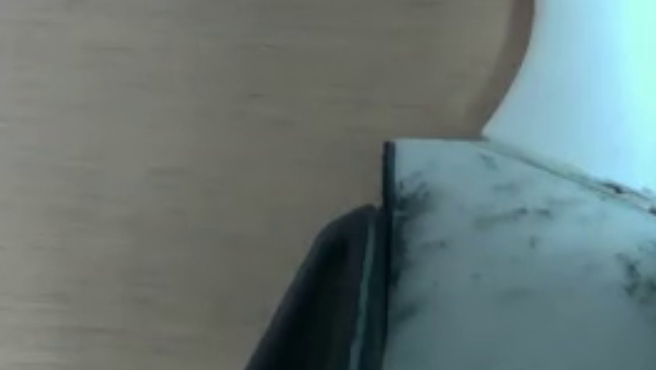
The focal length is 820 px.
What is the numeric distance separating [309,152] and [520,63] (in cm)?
4.4

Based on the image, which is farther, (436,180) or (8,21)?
(8,21)

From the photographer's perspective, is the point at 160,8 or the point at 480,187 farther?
the point at 160,8

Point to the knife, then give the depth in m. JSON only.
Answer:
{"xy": [597, 26], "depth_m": 0.135}

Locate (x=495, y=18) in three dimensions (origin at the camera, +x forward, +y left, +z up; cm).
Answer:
(15.8, -3.3, 3.2)

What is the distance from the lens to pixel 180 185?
0.163m

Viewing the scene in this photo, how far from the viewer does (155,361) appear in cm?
15.2

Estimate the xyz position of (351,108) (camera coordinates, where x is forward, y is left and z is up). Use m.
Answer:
(0.161, -0.005, 0.015)

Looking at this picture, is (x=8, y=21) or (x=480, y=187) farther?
(x=8, y=21)

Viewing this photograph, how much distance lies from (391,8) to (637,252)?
0.236 ft

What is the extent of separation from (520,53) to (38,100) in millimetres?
93

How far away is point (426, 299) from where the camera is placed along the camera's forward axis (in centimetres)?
12.0

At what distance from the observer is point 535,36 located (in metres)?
0.141

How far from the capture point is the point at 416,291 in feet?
0.399

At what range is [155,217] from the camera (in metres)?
0.162

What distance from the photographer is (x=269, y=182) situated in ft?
0.526

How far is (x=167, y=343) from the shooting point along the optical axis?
0.153 m

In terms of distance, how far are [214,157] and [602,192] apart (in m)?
0.076
